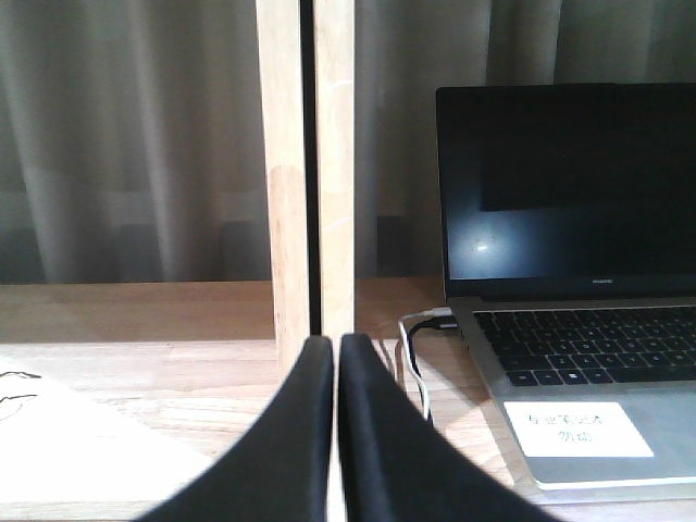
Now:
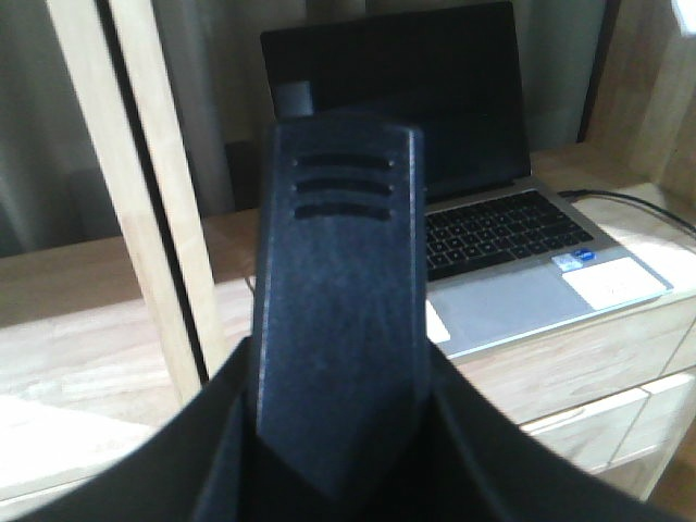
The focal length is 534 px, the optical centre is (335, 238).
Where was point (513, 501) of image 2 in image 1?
on the gripper
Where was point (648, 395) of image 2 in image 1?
out of view
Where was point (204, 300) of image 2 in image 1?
[340, 307]
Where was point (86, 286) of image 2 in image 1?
[213, 319]
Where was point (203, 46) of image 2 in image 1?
[376, 104]
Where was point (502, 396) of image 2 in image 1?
out of view
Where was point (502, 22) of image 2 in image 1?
out of view
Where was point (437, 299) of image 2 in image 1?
[632, 405]
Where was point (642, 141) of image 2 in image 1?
out of view
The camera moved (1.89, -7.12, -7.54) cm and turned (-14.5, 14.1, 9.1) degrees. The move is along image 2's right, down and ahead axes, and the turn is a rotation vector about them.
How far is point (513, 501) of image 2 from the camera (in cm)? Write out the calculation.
Same point in image 1: it moves with the camera, so can't triangulate
Depth by eye ≈ 6.1 cm
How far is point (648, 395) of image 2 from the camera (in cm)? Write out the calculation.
Same point in image 1: out of view, so can't triangulate
Depth by eye ≈ 63.3 cm
